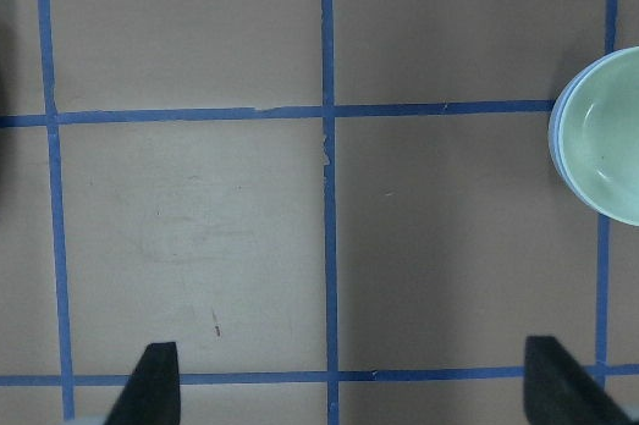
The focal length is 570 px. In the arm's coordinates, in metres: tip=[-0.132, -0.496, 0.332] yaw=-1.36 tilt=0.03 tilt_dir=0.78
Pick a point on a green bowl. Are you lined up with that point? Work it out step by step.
Green bowl: pixel (620, 133)
Going straight down, the gripper lands at: (324, 183)
Gap right in the picture ≈ 0.255 m
Gap up in the picture ≈ 0.041 m
Picture right, in the arm's axes = (cos(yaw), sin(yaw)) = (cos(-1.36), sin(-1.36)) = (0.209, -0.978)
Picture up, in the arm's axes = (-sin(yaw), cos(yaw)) = (0.978, 0.209)
Move = gap right × picture right + gap up × picture up = 0.255 × (0.209, -0.978) + 0.041 × (0.978, 0.209) = (0.093, -0.241) m
Target = tip + move = (-0.132, -0.496) + (0.093, -0.241) = (-0.039, -0.737) m
Distance to move = √(0.093² + (-0.241)²) = 0.258 m
Lined up (within 0.02 m)? 0.258 ≥ 0.02, so no
